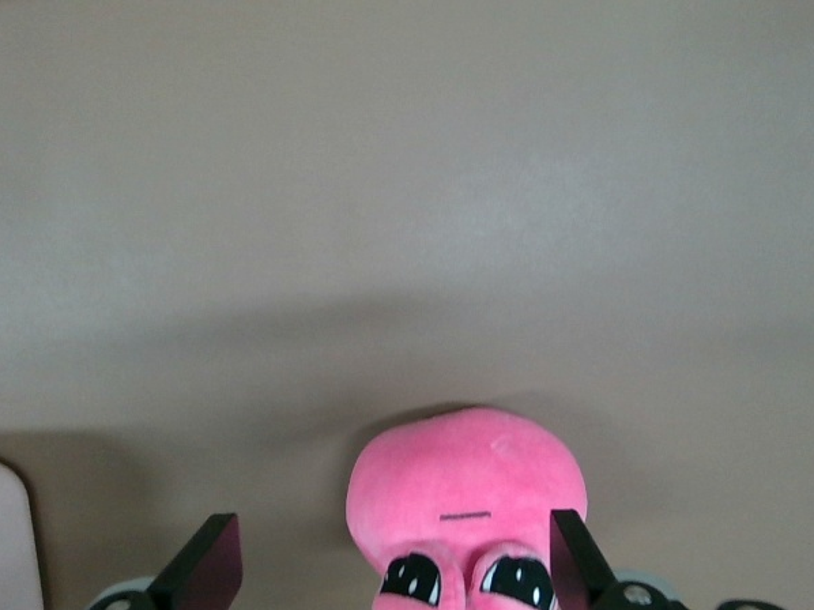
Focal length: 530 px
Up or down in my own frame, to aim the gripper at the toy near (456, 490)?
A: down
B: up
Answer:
A
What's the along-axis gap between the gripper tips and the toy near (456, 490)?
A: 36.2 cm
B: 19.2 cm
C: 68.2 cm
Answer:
B
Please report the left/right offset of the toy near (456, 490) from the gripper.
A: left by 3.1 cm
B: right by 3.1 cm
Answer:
B
